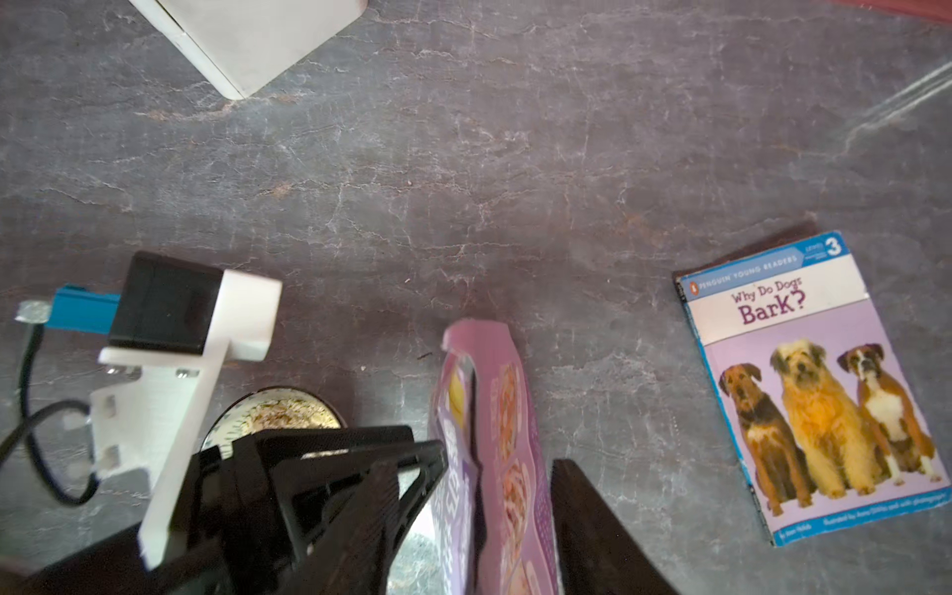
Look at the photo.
1. The breakfast bowl seen at <229, 415>, left of the hand or right of it?
[A] left
[B] right
A
2. How far is the breakfast bowl seen at <229, 415> beyond where the jaws currently end, along the gripper axis?
[A] 47 millimeters
[B] 123 millimeters
[C] 76 millimeters
B
